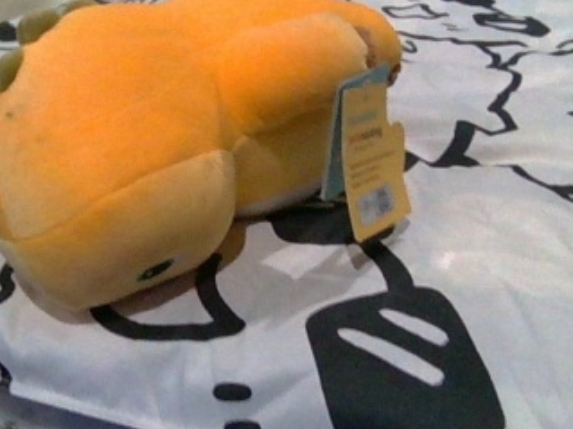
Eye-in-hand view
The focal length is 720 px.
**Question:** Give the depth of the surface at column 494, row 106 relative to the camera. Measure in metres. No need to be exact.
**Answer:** Roughly 0.55 meters.

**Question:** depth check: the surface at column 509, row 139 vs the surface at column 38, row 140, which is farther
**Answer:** Farther: the surface at column 509, row 139

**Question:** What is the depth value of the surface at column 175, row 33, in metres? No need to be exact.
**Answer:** The depth is 0.32 meters.

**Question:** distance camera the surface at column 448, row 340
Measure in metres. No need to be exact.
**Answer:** Somewhere near 0.30 meters.

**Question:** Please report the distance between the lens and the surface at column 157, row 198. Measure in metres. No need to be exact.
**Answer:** Roughly 0.28 meters.

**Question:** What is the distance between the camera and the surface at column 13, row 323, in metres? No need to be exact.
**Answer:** The surface at column 13, row 323 sits about 0.32 meters away.

